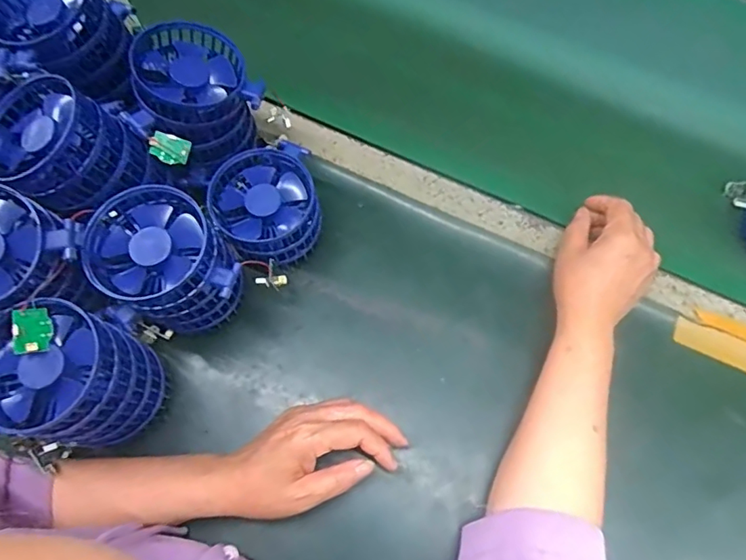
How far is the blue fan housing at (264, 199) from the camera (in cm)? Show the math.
Edges: (266, 146), (265, 261)
Physical size: about 10.5 cm
Apparent size = sqrt((266 - 265)^2 + (261 - 146)^2) = 115 px
Focal length: about 530 px
Depth = focal length * physical size / apparent size = 530 * 10.5 / 115 = 48.4 cm
